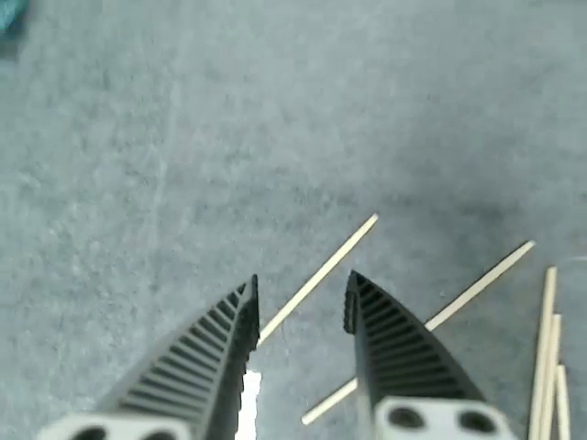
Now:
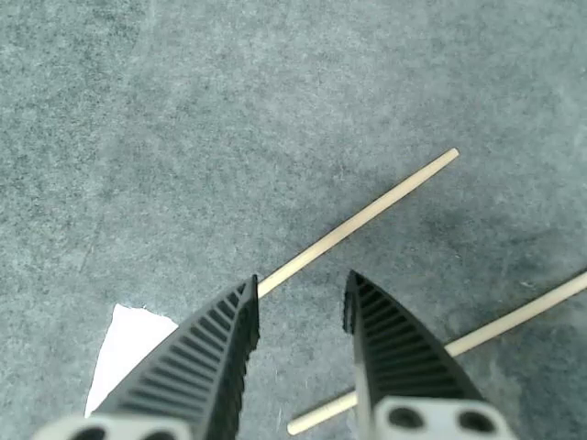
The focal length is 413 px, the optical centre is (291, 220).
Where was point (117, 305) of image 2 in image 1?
hidden
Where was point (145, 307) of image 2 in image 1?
hidden
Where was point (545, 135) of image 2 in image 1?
[432, 196]
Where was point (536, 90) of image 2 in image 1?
[420, 168]
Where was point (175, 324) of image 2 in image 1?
hidden
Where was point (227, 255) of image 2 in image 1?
hidden
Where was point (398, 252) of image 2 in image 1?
hidden
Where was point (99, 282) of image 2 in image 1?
hidden
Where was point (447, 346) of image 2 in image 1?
hidden
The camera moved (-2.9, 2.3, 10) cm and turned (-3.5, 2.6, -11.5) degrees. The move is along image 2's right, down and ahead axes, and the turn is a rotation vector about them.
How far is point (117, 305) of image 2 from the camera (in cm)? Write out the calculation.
Match in image 1: hidden, so can't triangulate
Depth ~ 19.1 cm
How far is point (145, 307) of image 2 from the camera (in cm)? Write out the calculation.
Match in image 1: hidden, so can't triangulate
Depth ~ 19.1 cm
